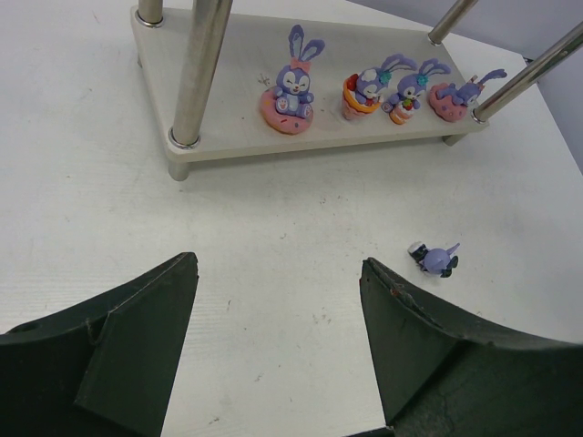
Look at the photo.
> In this picture, how far from the camera is pixel (86, 38)? Give it in centimetres.
42.6 cm
> distance camera pixel (544, 328)
Give it in centimetres.
51.8 cm
> Estimate how far pixel (580, 252) lies from pixel (528, 245) in the physical scene. Give it in centimetres.
13.1 cm
> In this image, which is closer: pixel (181, 415) or pixel (580, 252)?
pixel (181, 415)
> the depth at pixel (528, 245)? Give it in centimetres.
58.0 cm
> What's the distance from my viewpoint to pixel (434, 347)? Give it in centimetres.
7.5 cm
> Work out how far pixel (171, 269) is from the camera's viewpoint. Give it in centimetres.
12.0 cm
